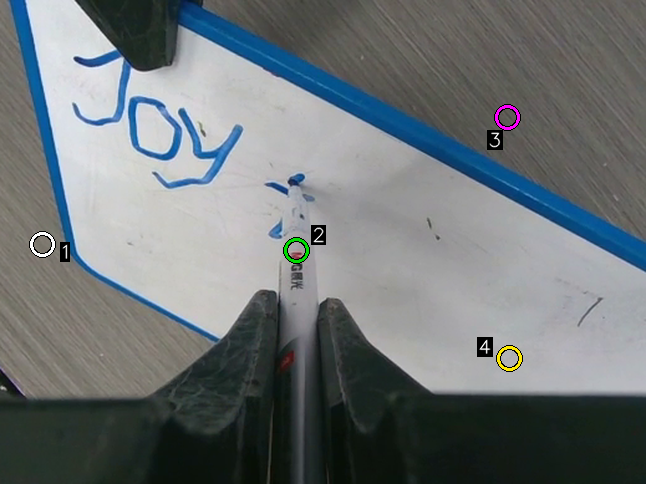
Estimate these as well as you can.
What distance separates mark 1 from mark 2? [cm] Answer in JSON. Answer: {"result_cm": 25.3}
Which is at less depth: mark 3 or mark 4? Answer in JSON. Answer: {"result": "mark 4"}
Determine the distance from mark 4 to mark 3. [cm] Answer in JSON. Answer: {"result_cm": 17.6}
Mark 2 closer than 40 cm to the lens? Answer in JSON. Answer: {"result": true}
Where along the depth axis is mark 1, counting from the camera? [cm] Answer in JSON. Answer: {"result_cm": 33.5}
